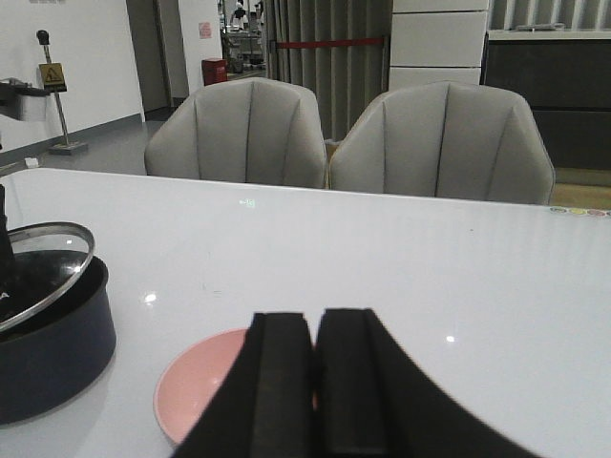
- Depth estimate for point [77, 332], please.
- ~16.1 in
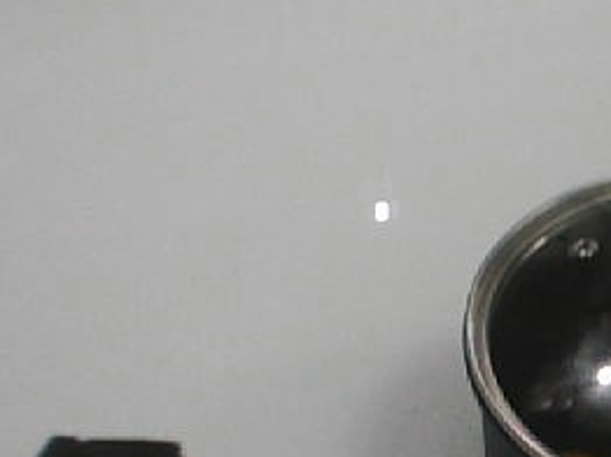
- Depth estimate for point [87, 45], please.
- ~30.4 in
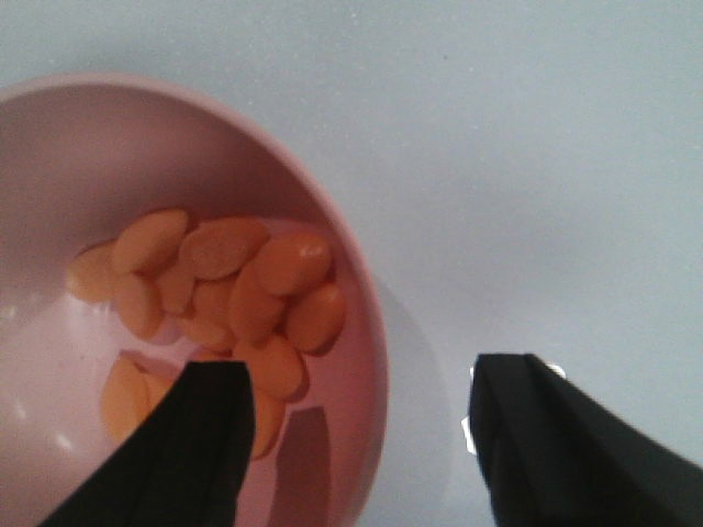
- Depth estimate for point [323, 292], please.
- ~6.2 in
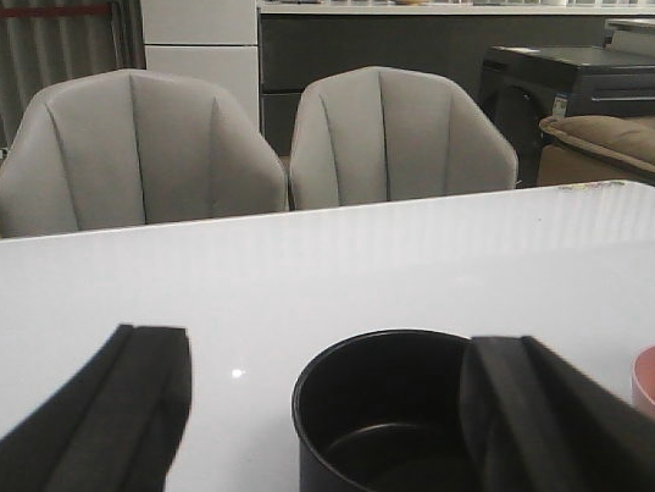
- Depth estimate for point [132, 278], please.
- ~28.5 in
